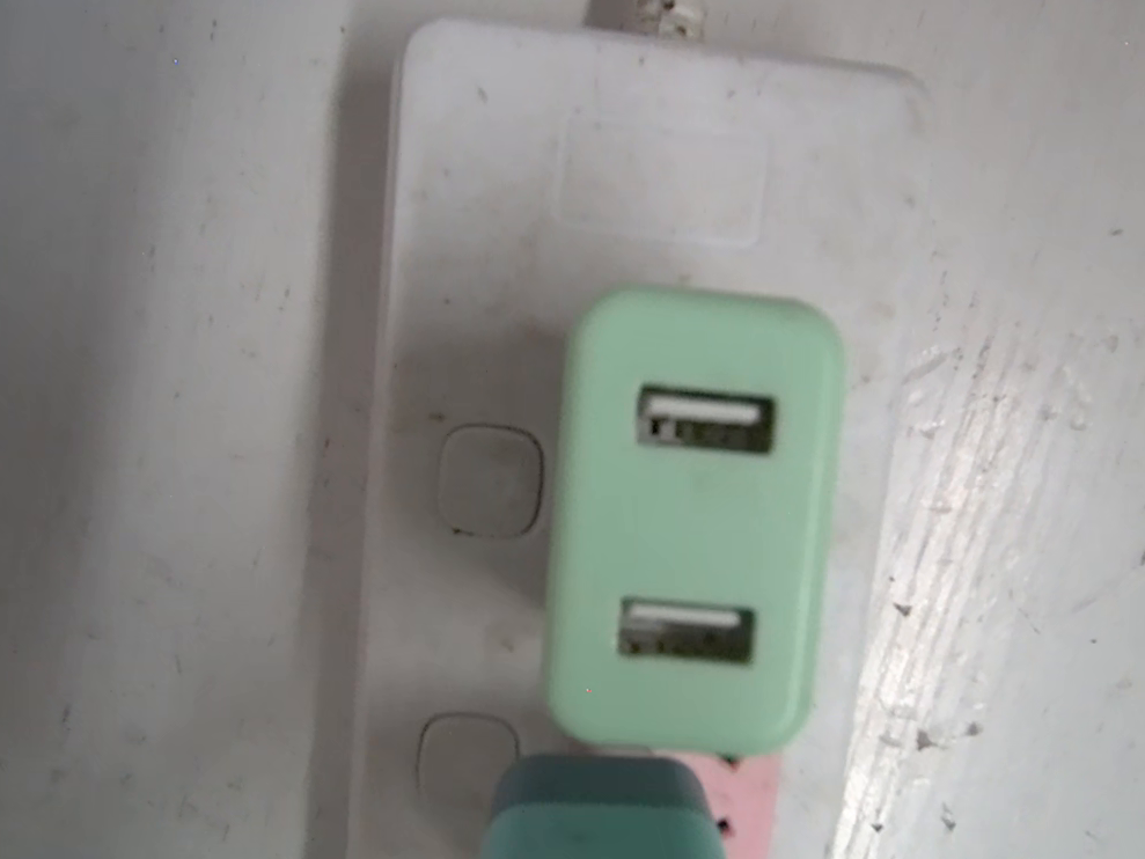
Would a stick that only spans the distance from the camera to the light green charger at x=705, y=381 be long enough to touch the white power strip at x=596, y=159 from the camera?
No
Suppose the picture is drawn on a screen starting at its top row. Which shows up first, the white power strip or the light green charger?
The white power strip
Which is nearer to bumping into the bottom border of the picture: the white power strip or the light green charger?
The light green charger
